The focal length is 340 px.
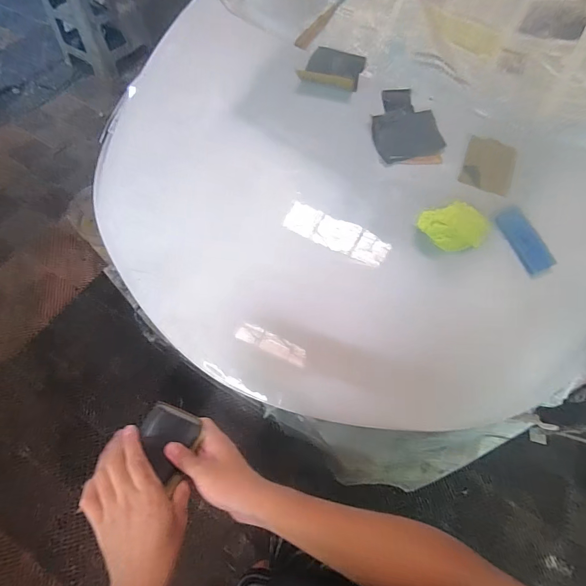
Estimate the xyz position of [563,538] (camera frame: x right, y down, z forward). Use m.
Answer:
(0.948, 0.860, 1.184)

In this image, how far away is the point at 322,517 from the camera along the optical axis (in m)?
0.374

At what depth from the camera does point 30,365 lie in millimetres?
1396

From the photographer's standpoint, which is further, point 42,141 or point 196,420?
point 42,141

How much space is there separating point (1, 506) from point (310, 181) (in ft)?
4.979

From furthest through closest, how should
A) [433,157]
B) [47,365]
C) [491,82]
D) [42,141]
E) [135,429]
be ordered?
1. [42,141]
2. [47,365]
3. [491,82]
4. [433,157]
5. [135,429]

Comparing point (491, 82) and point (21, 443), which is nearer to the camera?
point (491, 82)

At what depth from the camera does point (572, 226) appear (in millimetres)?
702

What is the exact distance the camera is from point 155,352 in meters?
1.360

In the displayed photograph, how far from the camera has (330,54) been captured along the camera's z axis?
868 millimetres

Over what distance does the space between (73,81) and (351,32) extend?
1.898 m

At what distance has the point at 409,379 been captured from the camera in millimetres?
767

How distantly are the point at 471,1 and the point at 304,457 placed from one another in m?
1.475

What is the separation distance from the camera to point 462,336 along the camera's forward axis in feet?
2.436

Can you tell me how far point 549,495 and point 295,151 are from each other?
1.473 meters

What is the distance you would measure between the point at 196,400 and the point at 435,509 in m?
1.003

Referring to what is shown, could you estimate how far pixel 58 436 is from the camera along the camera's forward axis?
50.63 inches

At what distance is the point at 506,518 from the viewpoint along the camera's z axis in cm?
123.8

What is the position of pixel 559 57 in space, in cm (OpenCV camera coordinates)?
(60.8, -53.7, 76.8)

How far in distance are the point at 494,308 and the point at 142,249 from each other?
0.797 m

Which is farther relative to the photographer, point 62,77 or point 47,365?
point 62,77

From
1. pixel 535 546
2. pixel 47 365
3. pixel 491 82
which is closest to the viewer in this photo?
pixel 491 82

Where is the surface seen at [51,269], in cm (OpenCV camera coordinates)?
(-111.0, -10.7, 153.6)
